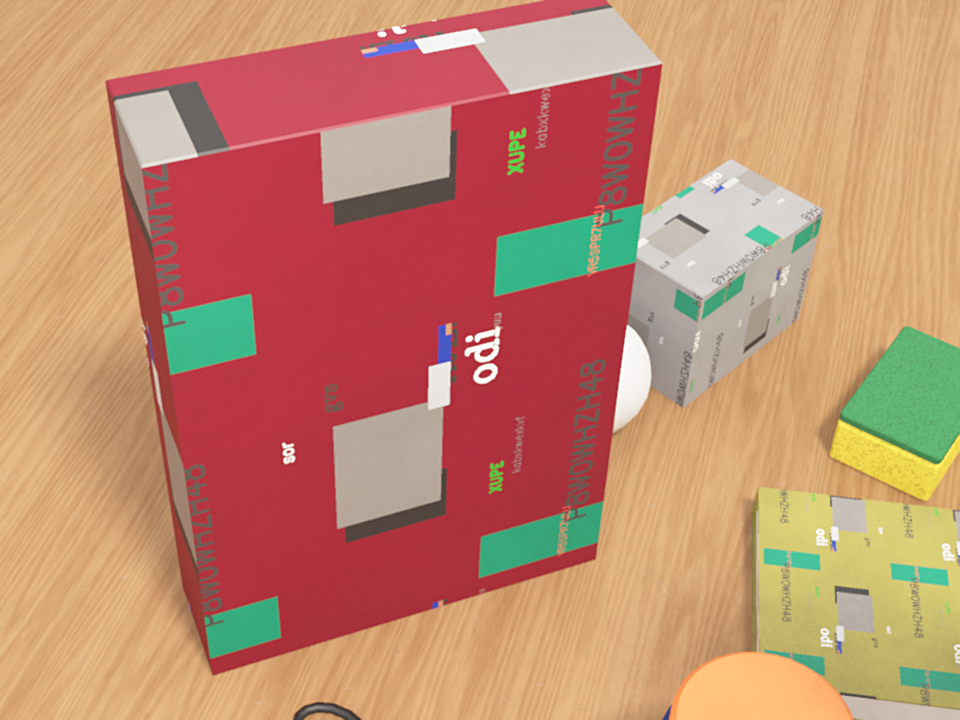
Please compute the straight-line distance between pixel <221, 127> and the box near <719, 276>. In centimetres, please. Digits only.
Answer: 34.6
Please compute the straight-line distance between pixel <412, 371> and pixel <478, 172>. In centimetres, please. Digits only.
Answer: 9.6
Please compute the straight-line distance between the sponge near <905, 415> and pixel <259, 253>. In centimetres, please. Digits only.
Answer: 38.9
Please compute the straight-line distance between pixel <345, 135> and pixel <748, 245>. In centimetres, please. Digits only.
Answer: 34.1
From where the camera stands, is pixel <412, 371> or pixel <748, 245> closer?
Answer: pixel <412, 371>
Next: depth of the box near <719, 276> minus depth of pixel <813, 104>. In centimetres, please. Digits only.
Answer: -26.5
